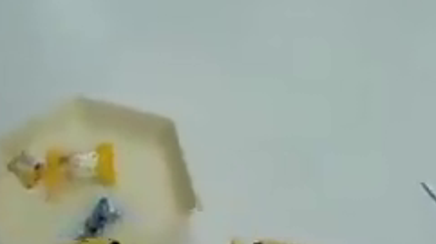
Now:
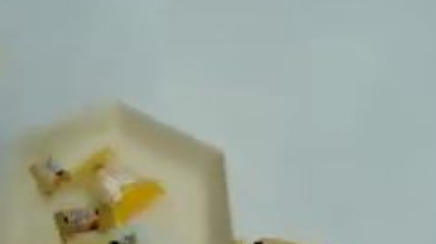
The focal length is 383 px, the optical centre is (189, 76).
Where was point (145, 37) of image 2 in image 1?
[89, 41]
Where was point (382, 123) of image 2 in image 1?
[313, 76]
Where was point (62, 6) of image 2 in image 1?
[10, 28]
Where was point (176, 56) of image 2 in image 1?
[119, 52]
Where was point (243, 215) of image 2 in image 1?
[201, 170]
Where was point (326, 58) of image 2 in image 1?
[254, 31]
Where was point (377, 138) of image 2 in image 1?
[310, 89]
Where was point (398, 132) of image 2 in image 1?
[330, 81]
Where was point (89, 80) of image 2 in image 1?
[47, 85]
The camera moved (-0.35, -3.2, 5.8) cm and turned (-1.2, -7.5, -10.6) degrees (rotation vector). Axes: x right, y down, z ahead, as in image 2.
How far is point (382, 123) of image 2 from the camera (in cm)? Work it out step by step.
Same point in image 1: (313, 76)
Lens distortion: too large to triangulate
Estimated depth ≈ 43.8 cm
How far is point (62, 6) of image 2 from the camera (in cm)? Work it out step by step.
Same point in image 1: (10, 28)
Lens distortion: too large to triangulate
Estimated depth ≈ 56.4 cm
